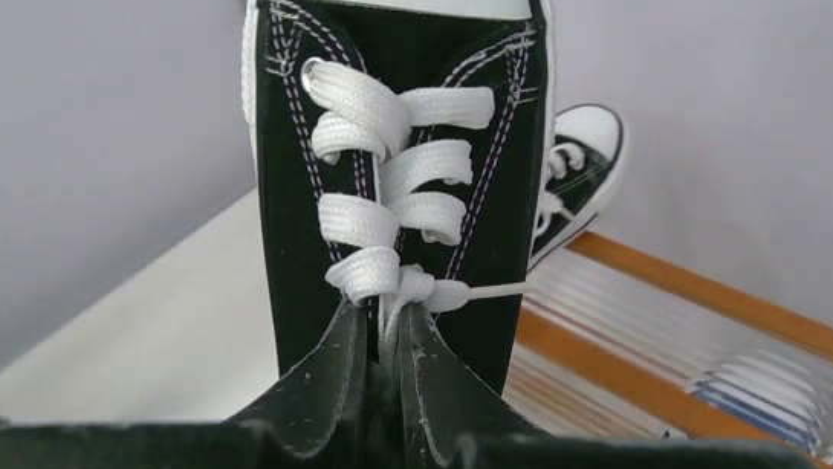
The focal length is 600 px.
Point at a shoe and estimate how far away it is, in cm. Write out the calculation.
Location: (398, 71)
Opposite edges: (249, 121), (551, 121)
Size in pixels = 551 − 249 = 302 px
Physical size ≈ 7.6 cm
Depth = focal length × physical size ÷ size in pixels = 600 × 7.6 ÷ 302 = 15.1 cm
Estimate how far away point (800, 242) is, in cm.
46.4
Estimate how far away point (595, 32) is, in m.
0.486
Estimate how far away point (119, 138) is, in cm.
86.1
